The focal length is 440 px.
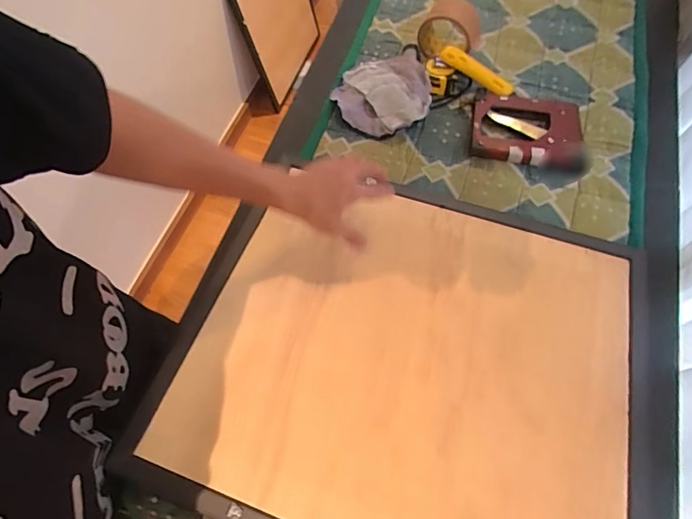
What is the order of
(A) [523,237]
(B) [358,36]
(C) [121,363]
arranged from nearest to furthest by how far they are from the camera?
(C) [121,363] → (A) [523,237] → (B) [358,36]

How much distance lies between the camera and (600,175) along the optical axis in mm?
668

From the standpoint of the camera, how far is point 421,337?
1.698 feet

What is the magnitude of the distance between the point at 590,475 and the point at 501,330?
160 mm

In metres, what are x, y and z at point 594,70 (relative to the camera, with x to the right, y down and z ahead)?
(0.411, -0.315, 0.761)

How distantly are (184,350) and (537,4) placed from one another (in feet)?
2.84

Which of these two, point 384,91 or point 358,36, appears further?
point 358,36

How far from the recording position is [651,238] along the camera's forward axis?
673 millimetres

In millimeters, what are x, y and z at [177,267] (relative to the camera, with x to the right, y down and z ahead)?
(-562, 27, 1451)

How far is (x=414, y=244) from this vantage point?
58.4 centimetres

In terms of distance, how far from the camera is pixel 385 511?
0.42m

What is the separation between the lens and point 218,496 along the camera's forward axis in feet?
1.40

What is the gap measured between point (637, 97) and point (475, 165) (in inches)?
11.99

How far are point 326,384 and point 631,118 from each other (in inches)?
24.74

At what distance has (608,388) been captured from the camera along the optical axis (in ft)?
1.59

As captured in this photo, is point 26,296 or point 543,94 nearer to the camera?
point 26,296

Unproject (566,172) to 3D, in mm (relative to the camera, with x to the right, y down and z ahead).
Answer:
(315, -125, 656)

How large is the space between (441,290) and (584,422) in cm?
19.9

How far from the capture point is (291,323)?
1.749ft

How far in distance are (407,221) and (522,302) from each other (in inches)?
6.89

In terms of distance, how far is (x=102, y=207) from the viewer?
1189 mm

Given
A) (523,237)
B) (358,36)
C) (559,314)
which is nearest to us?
(559,314)

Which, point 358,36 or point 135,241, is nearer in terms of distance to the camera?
point 358,36
